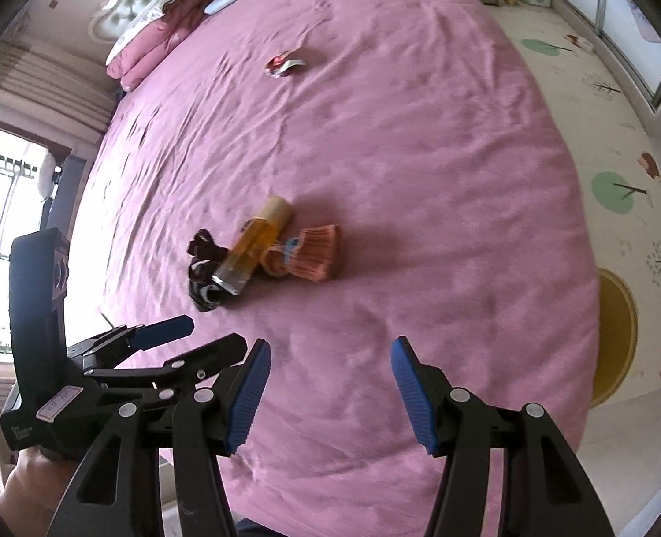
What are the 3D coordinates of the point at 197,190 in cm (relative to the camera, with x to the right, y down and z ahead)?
(-23.8, -14.0, 42.8)

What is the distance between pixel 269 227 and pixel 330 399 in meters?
0.199

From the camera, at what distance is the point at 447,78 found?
265 mm

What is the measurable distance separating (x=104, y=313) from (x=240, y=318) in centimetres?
59.3

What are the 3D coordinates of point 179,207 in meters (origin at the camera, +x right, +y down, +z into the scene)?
(-0.286, -0.116, 0.448)

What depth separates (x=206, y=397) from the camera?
75 millimetres

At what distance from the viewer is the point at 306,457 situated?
253 millimetres

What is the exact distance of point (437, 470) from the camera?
19.3 centimetres

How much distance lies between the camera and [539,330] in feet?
0.625

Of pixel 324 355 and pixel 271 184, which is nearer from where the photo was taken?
pixel 324 355

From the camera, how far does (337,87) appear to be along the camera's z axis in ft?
1.088

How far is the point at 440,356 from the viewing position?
0.224 metres

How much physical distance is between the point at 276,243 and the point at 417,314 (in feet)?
0.585

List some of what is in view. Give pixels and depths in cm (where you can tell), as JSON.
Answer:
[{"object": "bottle", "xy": [255, 247], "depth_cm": 29.3}, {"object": "wrapper", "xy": [284, 64], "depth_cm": 35.4}, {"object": "yellow round stool", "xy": [614, 336]}, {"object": "patterned floor mat", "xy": [618, 190]}]

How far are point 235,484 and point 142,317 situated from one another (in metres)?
0.366

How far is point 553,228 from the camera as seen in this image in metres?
0.199

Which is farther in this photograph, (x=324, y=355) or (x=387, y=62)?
(x=387, y=62)

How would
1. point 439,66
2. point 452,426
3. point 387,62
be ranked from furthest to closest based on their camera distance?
point 387,62 → point 439,66 → point 452,426
